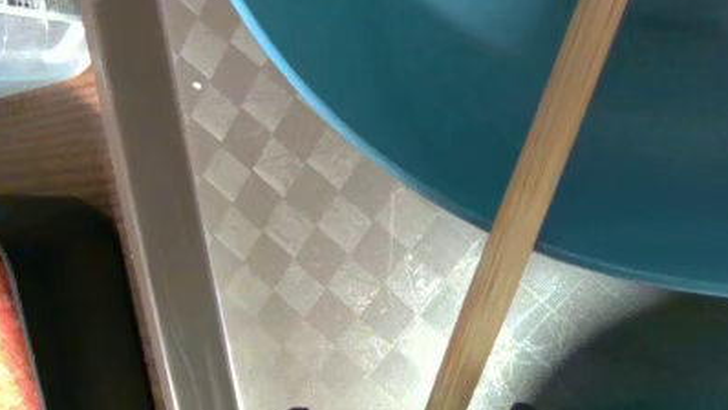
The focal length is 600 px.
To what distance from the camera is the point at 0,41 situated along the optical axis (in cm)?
15.6

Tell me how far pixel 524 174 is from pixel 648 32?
6.1 centimetres

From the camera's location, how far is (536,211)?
87 millimetres

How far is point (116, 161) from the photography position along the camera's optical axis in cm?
17.2

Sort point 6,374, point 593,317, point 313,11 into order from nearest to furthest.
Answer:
1. point 313,11
2. point 593,317
3. point 6,374

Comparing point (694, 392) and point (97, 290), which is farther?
point (97, 290)

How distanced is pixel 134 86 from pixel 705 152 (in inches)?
5.75

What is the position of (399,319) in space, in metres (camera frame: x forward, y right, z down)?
(0.161, 0.010, 0.031)

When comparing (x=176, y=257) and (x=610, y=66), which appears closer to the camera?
(x=610, y=66)

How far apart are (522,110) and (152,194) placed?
109 millimetres

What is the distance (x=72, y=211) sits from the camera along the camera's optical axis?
0.627ft

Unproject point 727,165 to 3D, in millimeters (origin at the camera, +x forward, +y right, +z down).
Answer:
(108, 68, -7)

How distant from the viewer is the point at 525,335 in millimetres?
147

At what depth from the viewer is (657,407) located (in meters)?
0.14

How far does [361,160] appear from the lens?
0.16 m

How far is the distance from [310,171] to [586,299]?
0.261 feet

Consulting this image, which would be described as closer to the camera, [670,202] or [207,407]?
[670,202]

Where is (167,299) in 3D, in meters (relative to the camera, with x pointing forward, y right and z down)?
(0.177, -0.058, 0.028)

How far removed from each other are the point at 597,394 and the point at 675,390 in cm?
1.8

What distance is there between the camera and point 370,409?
169mm

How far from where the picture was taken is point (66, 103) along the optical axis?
0.20 metres

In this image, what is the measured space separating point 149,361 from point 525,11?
16.1 centimetres

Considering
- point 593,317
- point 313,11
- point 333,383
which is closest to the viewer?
point 313,11
